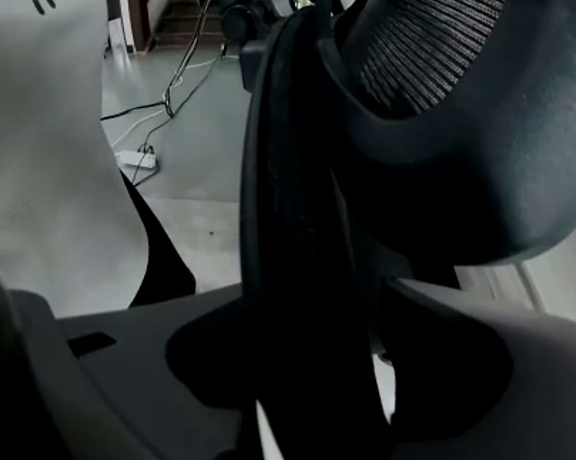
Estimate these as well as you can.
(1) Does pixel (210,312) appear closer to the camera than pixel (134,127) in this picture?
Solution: yes
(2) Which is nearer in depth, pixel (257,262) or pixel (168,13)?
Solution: pixel (257,262)
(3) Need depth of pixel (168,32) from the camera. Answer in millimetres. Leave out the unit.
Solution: 1665
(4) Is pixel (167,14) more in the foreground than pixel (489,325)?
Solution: no
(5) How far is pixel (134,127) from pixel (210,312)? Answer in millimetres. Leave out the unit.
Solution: 1514
